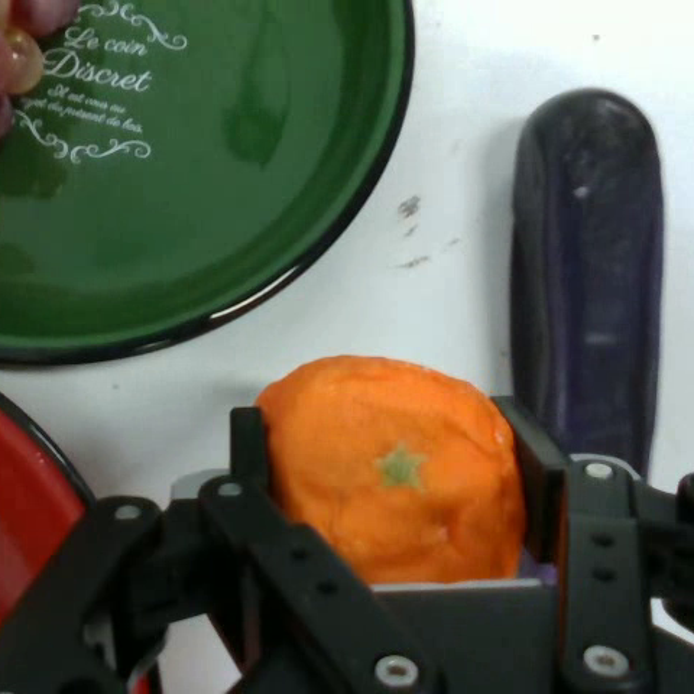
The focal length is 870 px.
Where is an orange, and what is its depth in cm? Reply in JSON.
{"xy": [395, 454], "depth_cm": 16.4}
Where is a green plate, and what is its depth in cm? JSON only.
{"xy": [198, 143], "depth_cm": 29.6}
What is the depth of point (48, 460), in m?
0.245
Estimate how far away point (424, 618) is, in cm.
11.0
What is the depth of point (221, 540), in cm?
13.2
